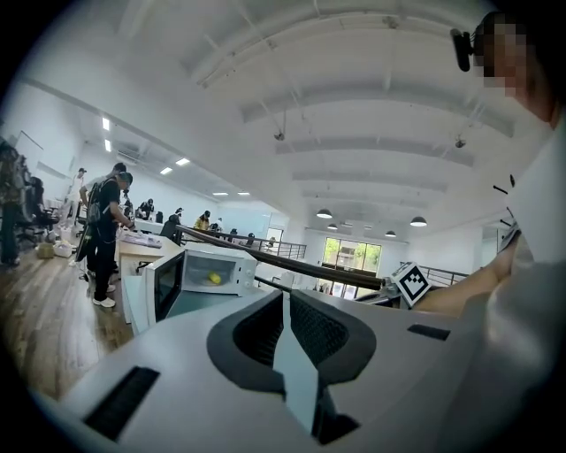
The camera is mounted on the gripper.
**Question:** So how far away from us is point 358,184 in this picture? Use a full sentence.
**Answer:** The z-distance from the camera to point 358,184 is 4.20m.

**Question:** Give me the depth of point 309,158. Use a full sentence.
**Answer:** Looking through the camera, point 309,158 is about 3.76m away.

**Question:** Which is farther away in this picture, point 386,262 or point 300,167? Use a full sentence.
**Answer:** For point 386,262 versus point 300,167, the deeper object is point 386,262.

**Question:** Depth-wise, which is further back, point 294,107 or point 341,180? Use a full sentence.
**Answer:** Between point 294,107 and point 341,180, the one lying at greater depth is point 341,180.

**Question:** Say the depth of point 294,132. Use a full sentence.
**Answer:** The scene depth at point 294,132 is 2.87m.

